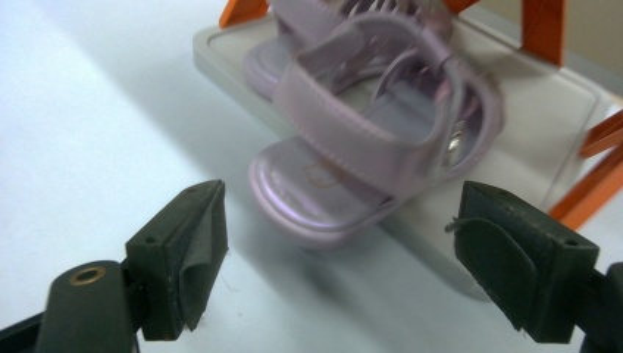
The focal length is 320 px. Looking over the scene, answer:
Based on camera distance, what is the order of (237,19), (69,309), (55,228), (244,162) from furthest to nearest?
1. (237,19)
2. (244,162)
3. (55,228)
4. (69,309)

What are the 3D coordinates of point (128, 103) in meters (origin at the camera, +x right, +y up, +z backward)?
(-0.103, 0.042, -0.181)

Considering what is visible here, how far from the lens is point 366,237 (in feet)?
0.515

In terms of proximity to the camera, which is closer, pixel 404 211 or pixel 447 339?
pixel 447 339

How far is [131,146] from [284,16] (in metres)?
0.102

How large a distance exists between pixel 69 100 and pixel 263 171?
12.4 centimetres

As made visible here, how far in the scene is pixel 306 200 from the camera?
134mm

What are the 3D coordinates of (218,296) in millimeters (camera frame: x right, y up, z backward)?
(-37, -48, -128)

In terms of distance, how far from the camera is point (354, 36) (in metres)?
0.151

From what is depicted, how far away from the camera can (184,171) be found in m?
0.161

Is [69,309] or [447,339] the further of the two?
[447,339]

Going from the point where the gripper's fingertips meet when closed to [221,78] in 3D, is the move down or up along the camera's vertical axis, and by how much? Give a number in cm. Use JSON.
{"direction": "up", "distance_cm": 7.0}

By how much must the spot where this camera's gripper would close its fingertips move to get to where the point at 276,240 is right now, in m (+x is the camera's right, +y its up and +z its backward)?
(-0.024, -0.021, -0.035)

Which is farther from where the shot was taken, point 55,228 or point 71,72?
point 71,72

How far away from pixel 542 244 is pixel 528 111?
217 millimetres

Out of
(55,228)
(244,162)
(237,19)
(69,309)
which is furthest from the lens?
(237,19)

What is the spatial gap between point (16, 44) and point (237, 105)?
0.137 metres

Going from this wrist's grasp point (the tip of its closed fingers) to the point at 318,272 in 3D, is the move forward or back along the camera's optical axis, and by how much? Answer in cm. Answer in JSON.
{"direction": "forward", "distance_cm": 3.0}

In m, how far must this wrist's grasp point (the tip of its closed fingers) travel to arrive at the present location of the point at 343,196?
0.027

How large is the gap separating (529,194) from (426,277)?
0.293ft

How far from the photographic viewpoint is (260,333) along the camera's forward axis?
123mm

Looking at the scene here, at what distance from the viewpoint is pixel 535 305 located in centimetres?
7.0

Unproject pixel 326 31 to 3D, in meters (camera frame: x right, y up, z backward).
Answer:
(0.008, 0.070, -0.152)

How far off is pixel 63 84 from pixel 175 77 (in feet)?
0.196

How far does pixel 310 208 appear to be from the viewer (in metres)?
0.132

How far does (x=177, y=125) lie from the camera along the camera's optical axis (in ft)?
0.582

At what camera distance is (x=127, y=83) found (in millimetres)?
190
